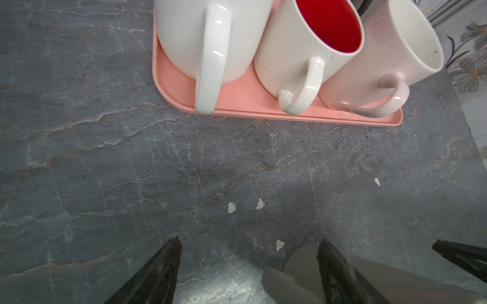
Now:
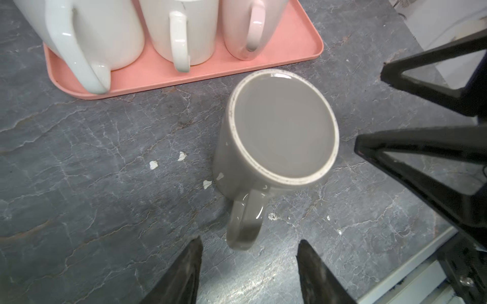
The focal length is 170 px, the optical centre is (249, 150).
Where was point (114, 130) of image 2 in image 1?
[199, 154]
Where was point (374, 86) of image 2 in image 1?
[434, 170]
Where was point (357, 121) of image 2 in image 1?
[418, 206]
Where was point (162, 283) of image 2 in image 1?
on the gripper
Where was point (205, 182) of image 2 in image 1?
[278, 243]
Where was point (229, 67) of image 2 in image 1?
[318, 114]
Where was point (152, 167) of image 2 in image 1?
[230, 210]
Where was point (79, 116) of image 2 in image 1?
[167, 127]
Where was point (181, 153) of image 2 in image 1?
[260, 200]
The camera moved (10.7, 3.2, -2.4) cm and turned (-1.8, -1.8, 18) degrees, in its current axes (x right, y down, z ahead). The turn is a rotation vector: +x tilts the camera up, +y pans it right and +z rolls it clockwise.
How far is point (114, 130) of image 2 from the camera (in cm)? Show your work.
In image 1: (199, 154)
Lens distortion: small
With the camera's turn undone = (199, 154) rotated by (1.8, 1.8, -18) degrees = (208, 163)
Disparity in x = 208 - 114 = 94 px
Pixels from centre = 208 - 249 = -41 px
Depth = (focal length * move right - pixels from centre * move ahead) / disparity = (170 * 10.7 - (-41) * (-2.4)) / 94 = (1819 - 98.4) / 94 = 1720.6 / 94 = 18.3 cm
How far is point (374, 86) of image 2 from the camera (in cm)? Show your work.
In image 1: (434, 170)
Lens distortion: small
With the camera's turn undone = (434, 170) rotated by (1.8, 1.8, -18) degrees = (443, 104)
Disparity in x = 443 - 374 = 69 px
Pixels from centre = 443 - 249 = 194 px
Depth = (focal length * move right - pixels from centre * move ahead) / disparity = (170 * 10.7 - 194 * (-2.4)) / 69 = (1819 - (-465.6)) / 69 = 2284.6 / 69 = 33.1 cm
